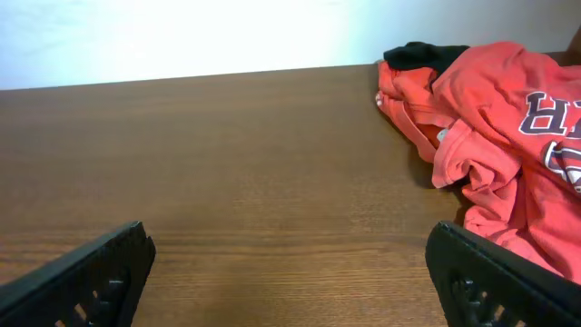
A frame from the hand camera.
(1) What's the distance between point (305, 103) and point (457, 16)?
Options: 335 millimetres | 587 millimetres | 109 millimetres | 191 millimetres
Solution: 335 millimetres
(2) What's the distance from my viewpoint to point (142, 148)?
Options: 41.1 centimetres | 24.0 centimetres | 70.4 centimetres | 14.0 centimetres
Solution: 41.1 centimetres
